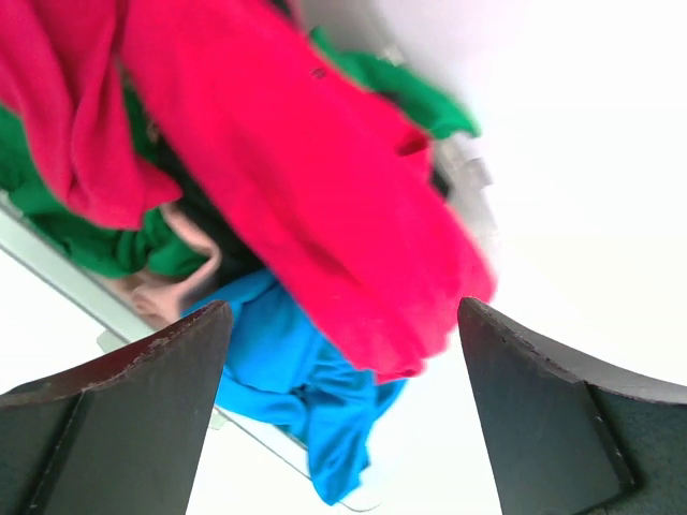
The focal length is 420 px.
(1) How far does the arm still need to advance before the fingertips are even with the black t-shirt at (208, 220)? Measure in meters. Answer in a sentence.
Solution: The gripper's remaining advance to be level with the black t-shirt at (208, 220) is 0.079 meters.
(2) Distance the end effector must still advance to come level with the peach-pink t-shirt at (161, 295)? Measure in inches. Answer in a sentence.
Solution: The fingertips would come level with the peach-pink t-shirt at (161, 295) after a forward move of 2.0 inches.
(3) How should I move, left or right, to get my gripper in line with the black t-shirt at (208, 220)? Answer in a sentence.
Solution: To grasp the black t-shirt at (208, 220), the jaws have to slide left.
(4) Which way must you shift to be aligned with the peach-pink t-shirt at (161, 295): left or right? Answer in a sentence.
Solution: Relative to my fingers, the peach-pink t-shirt at (161, 295) is on my left.
